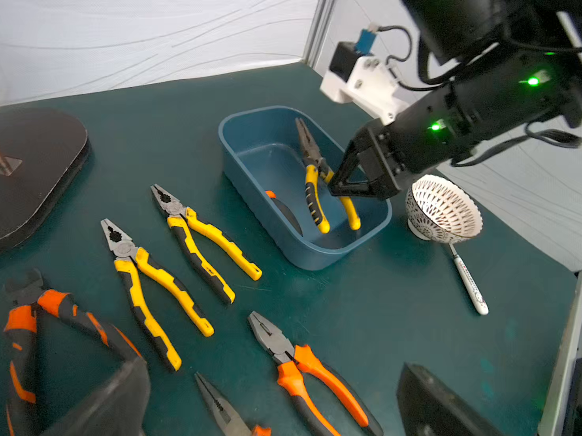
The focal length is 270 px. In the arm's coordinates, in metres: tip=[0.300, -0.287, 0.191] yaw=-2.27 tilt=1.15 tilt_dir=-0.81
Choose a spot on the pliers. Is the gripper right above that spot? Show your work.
Pliers: pixel (295, 358)
Where the gripper would land: (227, 422)
Error right in the image ~ 0.063 m
Error up in the image ~ 0.050 m
Image right, in the arm's axes = (cos(yaw), sin(yaw)) = (cos(-2.27), sin(-2.27)) = (-0.644, -0.765)
Image up, in the arm's axes = (-sin(yaw), cos(yaw)) = (0.765, -0.644)
Move = error right * image right + error up * image up = 0.063 * (-0.644, -0.765) + 0.050 * (0.765, -0.644) = (-0.002, -0.080) m
Target = tip + move = (0.300, -0.287) + (-0.002, -0.080) = (0.298, -0.367) m
Distance to move = sqrt((-0.002)**2 + (-0.080)**2) = 0.080 m
Lined up (within 0.02 m)? 0.080 >= 0.02, so no
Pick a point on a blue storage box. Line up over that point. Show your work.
Blue storage box: pixel (258, 134)
Where the gripper would land: (227, 422)
Error right in the image ~ 0.012 m
Error up in the image ~ 0.364 m
Image right, in the arm's axes = (cos(yaw), sin(yaw)) = (cos(-2.27), sin(-2.27)) = (-0.644, -0.765)
Image up, in the arm's axes = (-sin(yaw), cos(yaw)) = (0.765, -0.644)
Move = error right * image right + error up * image up = 0.012 * (-0.644, -0.765) + 0.364 * (0.765, -0.644) = (0.271, -0.244) m
Target = tip + move = (0.300, -0.287) + (0.271, -0.244) = (0.571, -0.531) m
Distance to move = sqrt(0.271**2 + (-0.244)**2) = 0.365 m
Lined up to begin with (within 0.02 m)? 0.365 >= 0.02, so no
